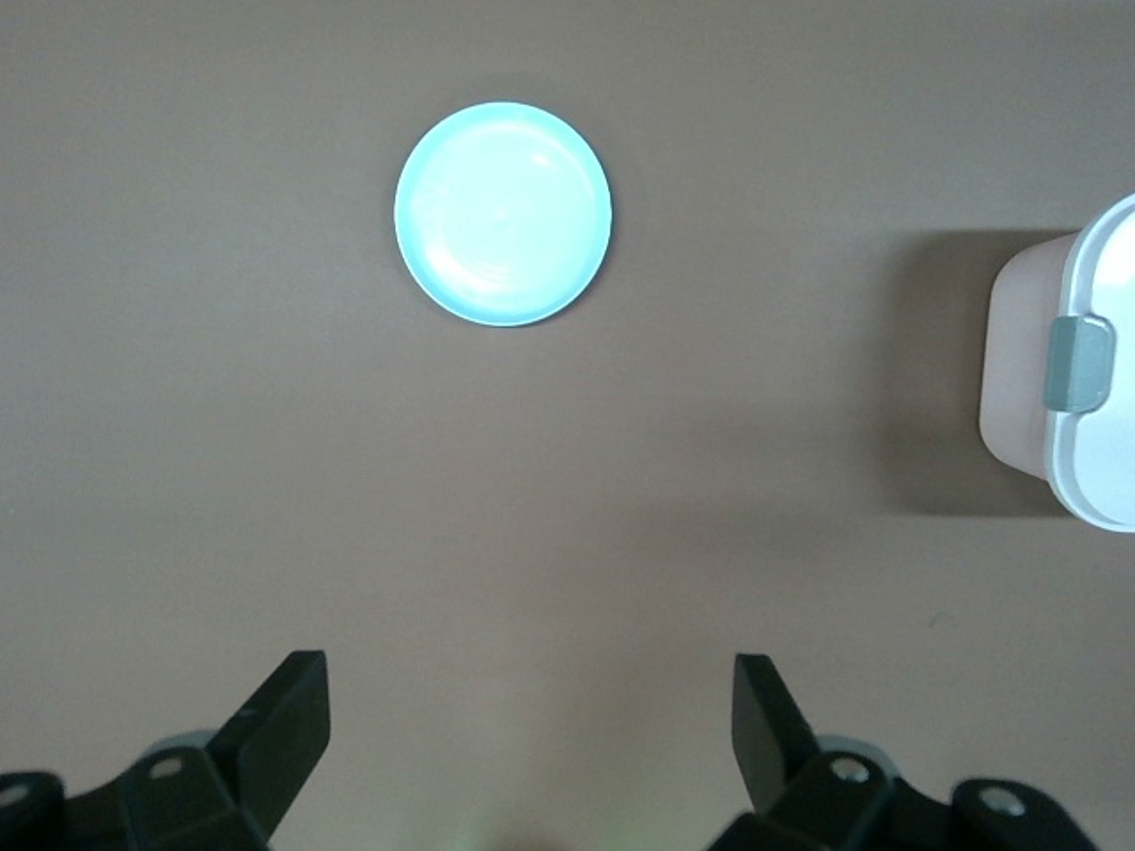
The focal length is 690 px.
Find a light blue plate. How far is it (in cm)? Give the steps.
Pixel: (502, 199)
Opposite edges: (502, 103), (502, 325)
Span in the image = 325 - 103 = 222 px
Physical span: about 18.4 cm
Distance = focal length * physical span / span in the image = 690 * 18.4 / 222 = 57.2 cm
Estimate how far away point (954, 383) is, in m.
0.619
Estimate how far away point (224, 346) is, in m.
0.618
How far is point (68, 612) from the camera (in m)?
0.654
